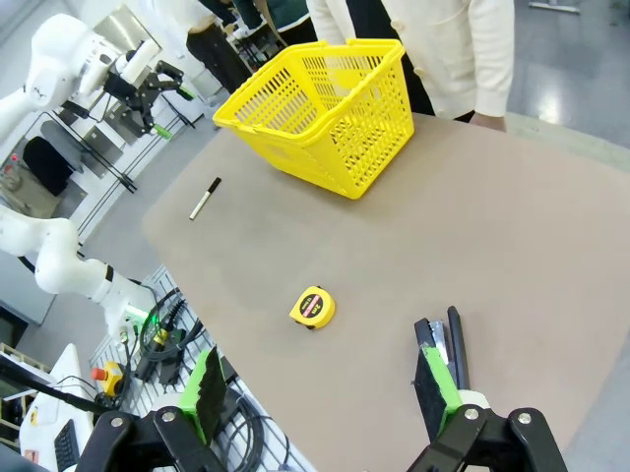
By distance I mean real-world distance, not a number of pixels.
[request] Kindly provide the distance between the spot at pixel (x=420, y=311) and the spot at pixel (x=125, y=64).
[reply] 57.7 cm
[request] Work out which of the spot at pixel (x=420, y=311) and the spot at pixel (x=230, y=444) is closer to the camera.
[reply] The spot at pixel (x=420, y=311)
[request] What is the Euclidean distance between the spot at pixel (x=386, y=138) and the spot at pixel (x=108, y=338)?
[reply] 107.6 cm
[request] which of the spot at pixel (x=386, y=138) and the spot at pixel (x=108, y=338) does the camera see from farther away
[reply] The spot at pixel (x=108, y=338)
[request] Of the spot at pixel (x=160, y=238) and the spot at pixel (x=362, y=293), which lies nearer to the camera?
[reply] The spot at pixel (x=362, y=293)
[request] Tell me the distance from the viewpoint to the spot at pixel (x=125, y=64).
[reply] 46.0 cm
